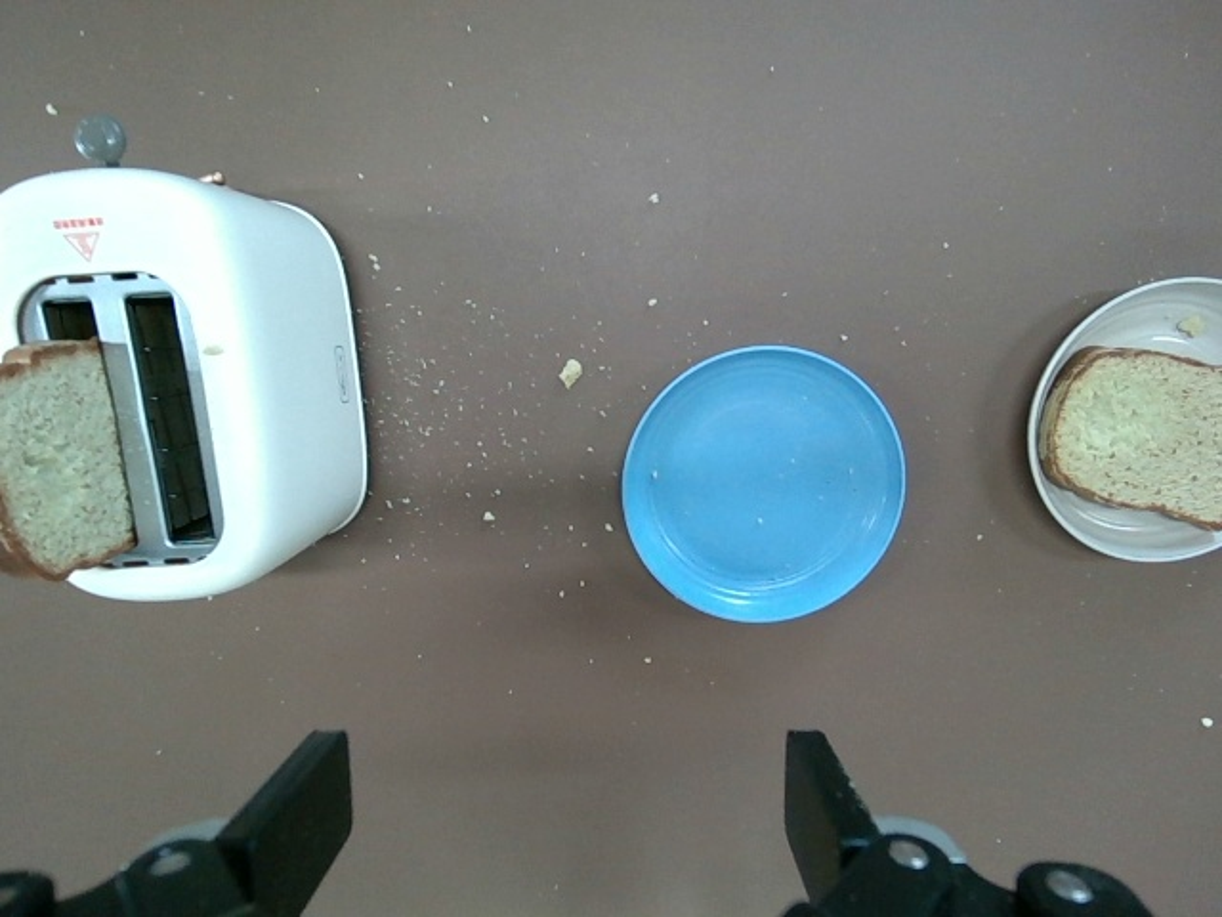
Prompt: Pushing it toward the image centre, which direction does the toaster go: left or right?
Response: Right.

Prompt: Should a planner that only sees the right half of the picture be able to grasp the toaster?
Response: No.

